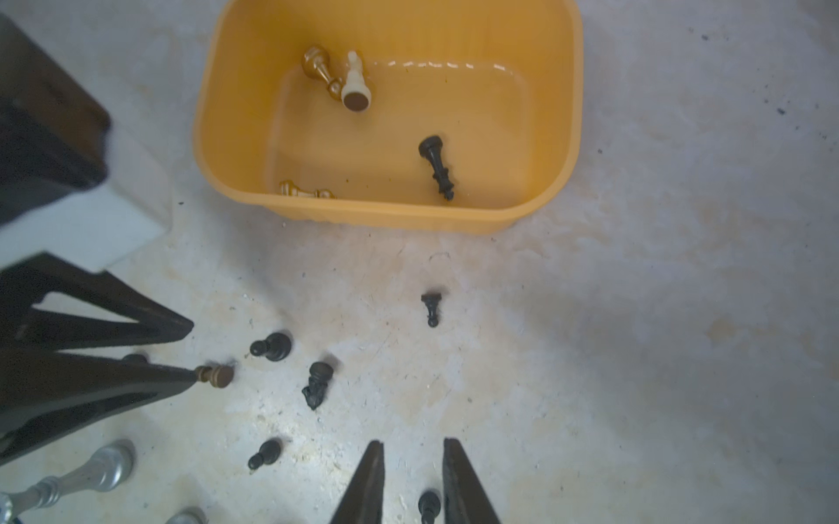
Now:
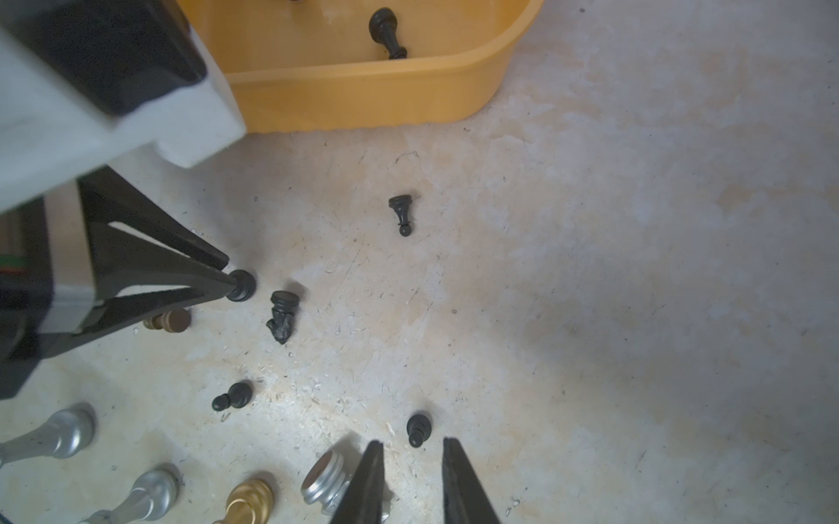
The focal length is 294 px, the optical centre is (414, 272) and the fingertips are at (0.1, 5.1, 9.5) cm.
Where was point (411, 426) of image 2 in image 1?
[423, 505]
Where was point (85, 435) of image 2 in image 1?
[125, 471]
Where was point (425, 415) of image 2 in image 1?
[435, 493]
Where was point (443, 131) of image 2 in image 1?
[473, 238]
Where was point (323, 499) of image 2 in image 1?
out of view
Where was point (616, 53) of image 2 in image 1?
[627, 191]
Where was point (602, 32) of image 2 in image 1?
[616, 172]
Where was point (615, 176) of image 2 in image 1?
[619, 297]
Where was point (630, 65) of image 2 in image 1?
[638, 203]
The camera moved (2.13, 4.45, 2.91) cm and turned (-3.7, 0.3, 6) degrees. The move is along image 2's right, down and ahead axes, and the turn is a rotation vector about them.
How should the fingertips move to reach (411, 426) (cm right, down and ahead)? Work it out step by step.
In image 1: (423, 505)
Lens distortion: small, but non-square pixels can throw off triangulation
Depth ≈ 18.0 cm
Right of the camera ≈ -0.2 cm
Down from the camera ≈ 8.8 cm
Offset = (right, down, depth) - fingertips = (-0.2, 8.8, 18.0) - (0.1, 5.1, 9.5) = (-0.3, 3.7, 8.5) cm
Between the fingers? no
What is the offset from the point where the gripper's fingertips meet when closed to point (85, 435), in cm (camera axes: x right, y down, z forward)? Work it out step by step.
In image 1: (125, 471)
Lens distortion: small
With the camera's turn undone = (125, 471) rotated by (3.7, -0.3, -6) degrees = (155, 473)
Parallax in x = 155 - 85 = 70 px
Pixels from centre = 155 - 414 = -259 px
Depth = (focal length · move right - pixels from centre · move ahead) / parallax = (294 · 2.13 - (-259) · 2.91) / 70 = (626.22 - (-753.69)) / 70 = 1379.91 / 70 = 19.7 cm
Right of the camera ≈ -22.2 cm
Down from the camera ≈ 10.1 cm
Offset = (right, down, depth) - fingertips = (-22.2, 10.1, 19.7) - (0.1, 5.1, 9.5) = (-22.3, 5.0, 10.2) cm
Between the fingers? no
